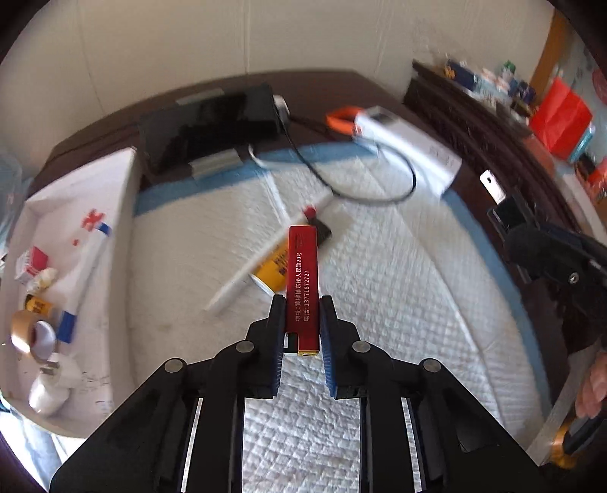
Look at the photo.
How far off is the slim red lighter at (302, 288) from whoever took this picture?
Roughly 12.3 cm.

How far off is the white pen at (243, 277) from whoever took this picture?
Roughly 18.7 cm.

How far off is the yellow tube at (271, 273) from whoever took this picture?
Roughly 17.8 cm.

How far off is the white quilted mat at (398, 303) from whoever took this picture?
Roughly 18.6 cm.

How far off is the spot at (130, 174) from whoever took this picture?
Roughly 19.4 cm.

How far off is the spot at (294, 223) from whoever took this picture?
Roughly 21.7 cm.

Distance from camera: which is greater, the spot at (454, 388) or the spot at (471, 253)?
It would be the spot at (471, 253).

